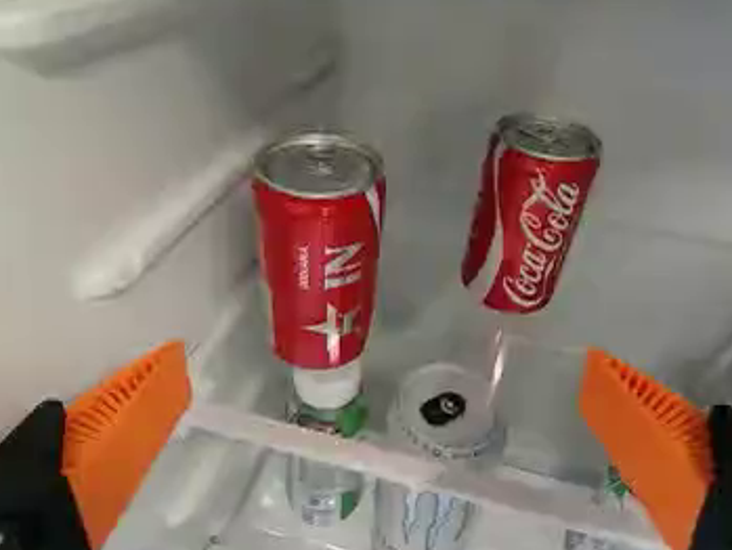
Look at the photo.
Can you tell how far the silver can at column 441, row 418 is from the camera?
Around 0.257 metres.
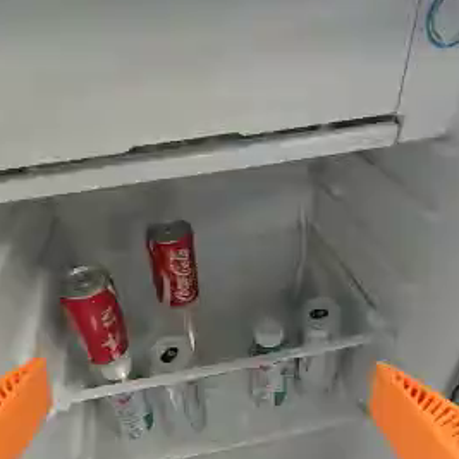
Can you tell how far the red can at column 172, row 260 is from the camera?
Around 0.494 metres.
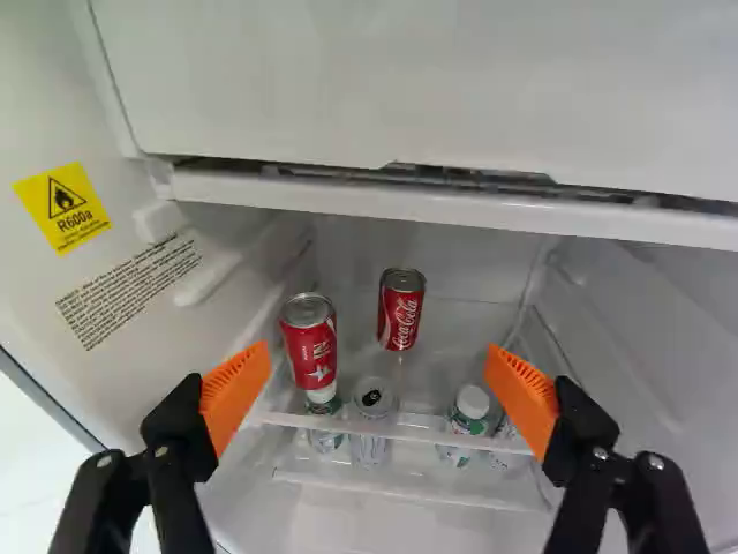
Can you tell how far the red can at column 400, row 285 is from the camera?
Around 0.330 metres.
